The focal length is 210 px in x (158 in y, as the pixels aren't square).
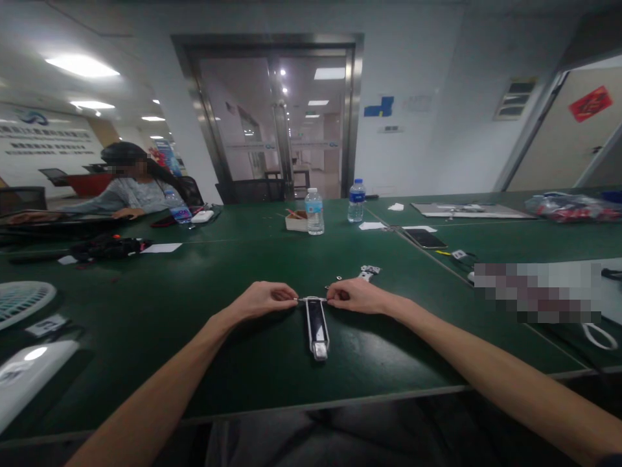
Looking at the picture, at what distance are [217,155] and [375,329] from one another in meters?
3.121

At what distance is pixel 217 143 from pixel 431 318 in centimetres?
323.3

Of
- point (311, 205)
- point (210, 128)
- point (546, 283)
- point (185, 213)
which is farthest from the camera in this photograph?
point (210, 128)

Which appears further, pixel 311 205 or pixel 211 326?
pixel 311 205

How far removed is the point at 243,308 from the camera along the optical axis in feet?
1.071

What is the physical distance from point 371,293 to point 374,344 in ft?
0.330

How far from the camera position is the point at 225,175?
8.930 ft

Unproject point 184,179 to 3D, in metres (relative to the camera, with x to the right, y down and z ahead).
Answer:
(-1.049, -0.588, 1.719)

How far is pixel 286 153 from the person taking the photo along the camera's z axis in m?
2.721

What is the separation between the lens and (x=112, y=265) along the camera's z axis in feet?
2.102

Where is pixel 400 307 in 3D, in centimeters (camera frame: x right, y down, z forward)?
(14.1, 15.6, 32.1)

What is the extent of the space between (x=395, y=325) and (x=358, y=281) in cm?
10.3

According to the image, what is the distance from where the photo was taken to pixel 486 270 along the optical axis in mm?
458

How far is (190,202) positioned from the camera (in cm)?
169.2

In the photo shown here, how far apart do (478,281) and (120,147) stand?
185.5 centimetres

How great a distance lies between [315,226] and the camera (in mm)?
766

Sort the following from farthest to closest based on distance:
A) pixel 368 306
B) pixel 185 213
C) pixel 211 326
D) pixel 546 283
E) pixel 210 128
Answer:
pixel 210 128, pixel 185 213, pixel 546 283, pixel 368 306, pixel 211 326

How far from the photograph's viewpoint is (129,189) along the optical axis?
1.422 metres

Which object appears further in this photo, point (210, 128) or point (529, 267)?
point (210, 128)

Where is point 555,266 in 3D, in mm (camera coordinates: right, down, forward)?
(464, 82, 387)

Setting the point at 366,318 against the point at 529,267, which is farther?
the point at 529,267

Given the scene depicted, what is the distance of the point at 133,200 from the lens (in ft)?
4.676

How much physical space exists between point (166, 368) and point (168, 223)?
94.7 cm
